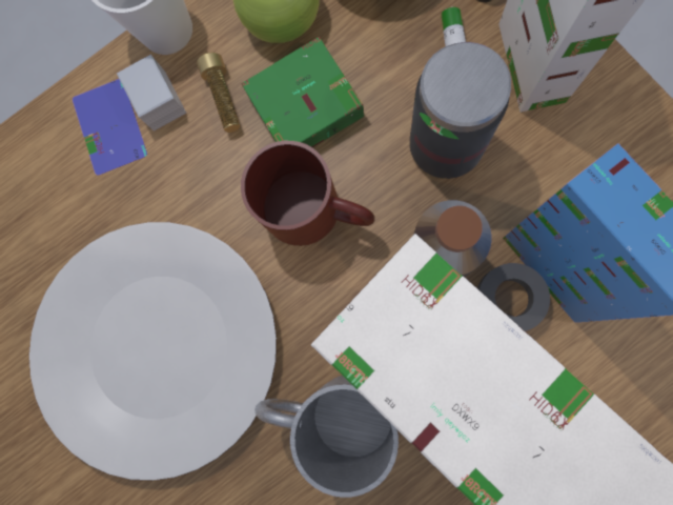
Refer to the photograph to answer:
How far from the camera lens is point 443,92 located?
389 millimetres

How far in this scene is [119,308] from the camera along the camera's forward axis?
1.683ft

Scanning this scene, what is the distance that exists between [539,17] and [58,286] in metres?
0.463

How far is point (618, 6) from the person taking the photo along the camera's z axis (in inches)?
14.02

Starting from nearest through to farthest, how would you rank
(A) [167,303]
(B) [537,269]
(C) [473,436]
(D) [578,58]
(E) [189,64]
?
(C) [473,436]
(D) [578,58]
(B) [537,269]
(A) [167,303]
(E) [189,64]

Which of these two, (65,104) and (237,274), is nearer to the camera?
(237,274)

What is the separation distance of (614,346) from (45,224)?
1.736 ft

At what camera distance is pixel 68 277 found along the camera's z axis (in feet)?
1.663

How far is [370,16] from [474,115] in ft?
0.701

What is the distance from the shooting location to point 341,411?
483 mm

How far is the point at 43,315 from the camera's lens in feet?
1.648

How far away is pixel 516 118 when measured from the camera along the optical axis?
20.16 inches

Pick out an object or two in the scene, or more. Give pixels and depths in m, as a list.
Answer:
- box [604, 243]: 0.330 m
- bolt [219, 88]: 0.521 m
- mug [296, 195]: 0.515 m
- bottle [456, 234]: 0.375 m

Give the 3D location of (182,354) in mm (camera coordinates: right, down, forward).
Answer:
(-138, 91, 502)

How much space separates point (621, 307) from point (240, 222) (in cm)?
32.2

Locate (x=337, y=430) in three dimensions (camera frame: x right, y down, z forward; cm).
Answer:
(0.0, 15.3, 48.0)

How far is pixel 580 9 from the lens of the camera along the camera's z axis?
1.157 feet

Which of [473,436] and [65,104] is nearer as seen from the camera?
[473,436]
